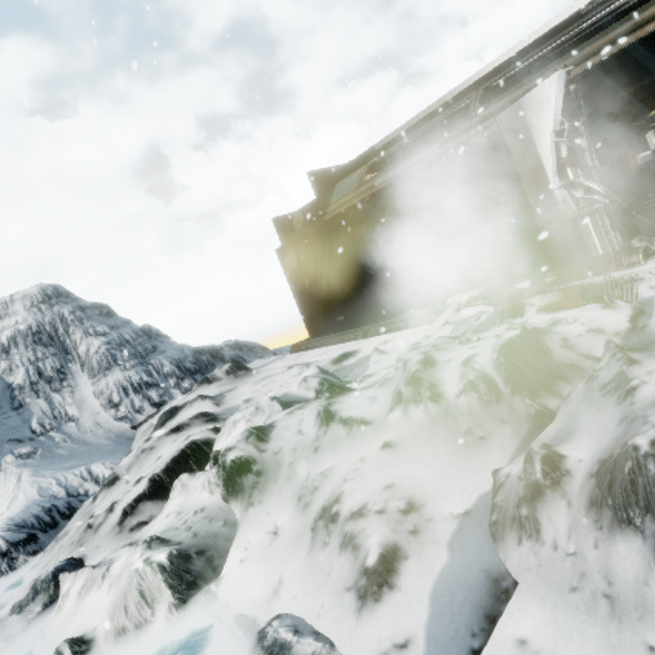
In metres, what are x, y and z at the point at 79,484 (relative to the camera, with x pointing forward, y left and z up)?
(10.30, 4.69, -2.93)

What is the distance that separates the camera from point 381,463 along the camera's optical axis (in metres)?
4.89

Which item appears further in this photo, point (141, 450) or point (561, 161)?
point (141, 450)

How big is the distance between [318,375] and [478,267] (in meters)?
3.57

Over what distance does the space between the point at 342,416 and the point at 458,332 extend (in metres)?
2.82

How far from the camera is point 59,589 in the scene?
22.1ft

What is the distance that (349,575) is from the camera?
401 centimetres

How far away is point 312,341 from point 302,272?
1.92 meters

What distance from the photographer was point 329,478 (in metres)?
5.22

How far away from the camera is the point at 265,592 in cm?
466

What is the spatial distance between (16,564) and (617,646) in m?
8.88

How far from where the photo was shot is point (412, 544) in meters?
3.87

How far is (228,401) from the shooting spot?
34.5 feet

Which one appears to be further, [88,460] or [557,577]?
[88,460]

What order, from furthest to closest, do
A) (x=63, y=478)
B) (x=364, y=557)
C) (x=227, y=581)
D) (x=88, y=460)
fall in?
(x=88, y=460), (x=63, y=478), (x=227, y=581), (x=364, y=557)

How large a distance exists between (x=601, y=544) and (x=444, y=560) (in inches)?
44.4

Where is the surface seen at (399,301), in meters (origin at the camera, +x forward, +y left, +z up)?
(10.85, -1.64, 0.62)

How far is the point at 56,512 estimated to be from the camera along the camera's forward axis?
9.48 m

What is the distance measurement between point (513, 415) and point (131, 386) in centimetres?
1165

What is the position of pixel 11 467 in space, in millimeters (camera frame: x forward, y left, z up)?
(11656, 6729, -2922)

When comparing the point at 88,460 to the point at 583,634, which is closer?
the point at 583,634

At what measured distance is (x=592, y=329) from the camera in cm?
510

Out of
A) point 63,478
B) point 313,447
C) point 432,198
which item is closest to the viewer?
point 313,447
